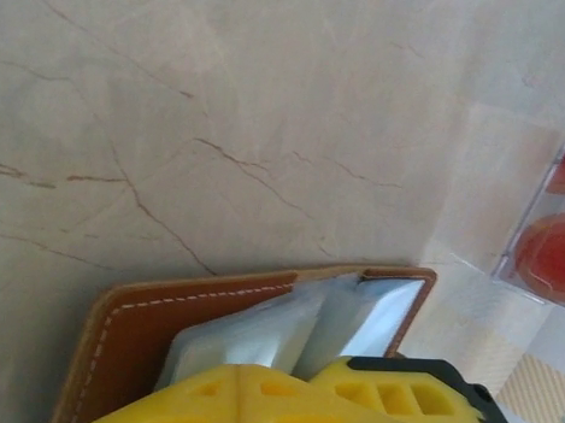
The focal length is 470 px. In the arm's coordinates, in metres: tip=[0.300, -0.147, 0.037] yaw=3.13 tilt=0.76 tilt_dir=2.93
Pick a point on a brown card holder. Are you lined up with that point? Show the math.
Brown card holder: at (134, 323)
Where the gripper would land if lowered vertically: (175, 332)
Offset right in the image ~ -0.012 m
Offset up in the image ~ 0.018 m
Image right, in the arm's axes = (cos(yaw), sin(yaw)) = (cos(3.13), sin(3.13)) = (-1.000, 0.012)
Image up, in the arm's axes = (-sin(yaw), cos(yaw)) = (-0.012, -1.000)
Move = offset right * image right + offset up * image up = -0.012 * (-1.000, 0.012) + 0.018 * (-0.012, -1.000) = (0.012, -0.018) m
Target = tip + move = (0.300, -0.147) + (0.012, -0.018) = (0.312, -0.165) m
Distance to move = sqrt(0.012**2 + (-0.018)**2) = 0.022 m
Lined up (within 0.02 m)? 0.022 >= 0.02, so no
